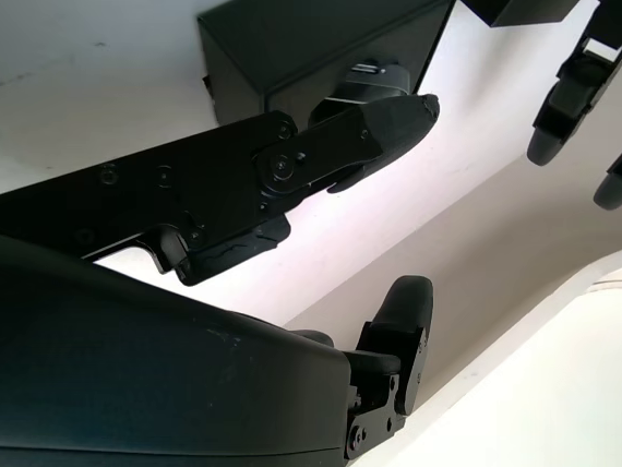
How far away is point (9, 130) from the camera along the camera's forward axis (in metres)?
0.131

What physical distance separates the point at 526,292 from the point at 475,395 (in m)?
0.340

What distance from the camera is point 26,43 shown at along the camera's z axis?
11.5cm

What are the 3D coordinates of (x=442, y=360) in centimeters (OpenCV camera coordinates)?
(31.6, 30.5, 101.4)

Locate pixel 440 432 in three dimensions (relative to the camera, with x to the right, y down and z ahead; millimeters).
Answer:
(260, 401, 844)

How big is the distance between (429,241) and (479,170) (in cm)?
38.1

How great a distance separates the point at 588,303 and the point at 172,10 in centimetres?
107.9

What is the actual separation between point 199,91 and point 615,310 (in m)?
1.086

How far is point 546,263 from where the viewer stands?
1080 mm

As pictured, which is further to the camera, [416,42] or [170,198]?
[416,42]

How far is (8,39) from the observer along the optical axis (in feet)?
0.367

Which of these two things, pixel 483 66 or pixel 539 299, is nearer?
pixel 483 66

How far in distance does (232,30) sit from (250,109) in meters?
0.024

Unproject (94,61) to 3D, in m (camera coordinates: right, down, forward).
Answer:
(-0.065, -0.052, 0.131)

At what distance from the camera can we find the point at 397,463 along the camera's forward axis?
79.2cm

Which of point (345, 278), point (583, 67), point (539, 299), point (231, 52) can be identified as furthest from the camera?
point (539, 299)

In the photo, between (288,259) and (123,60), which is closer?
(123,60)

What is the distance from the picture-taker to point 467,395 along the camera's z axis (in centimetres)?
86.5

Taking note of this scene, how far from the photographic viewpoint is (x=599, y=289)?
0.951m

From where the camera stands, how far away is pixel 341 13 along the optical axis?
0.140 meters

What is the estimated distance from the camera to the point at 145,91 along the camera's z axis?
151 millimetres

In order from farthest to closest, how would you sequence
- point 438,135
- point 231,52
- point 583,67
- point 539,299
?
1. point 539,299
2. point 438,135
3. point 583,67
4. point 231,52

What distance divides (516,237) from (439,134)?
2.658 feet
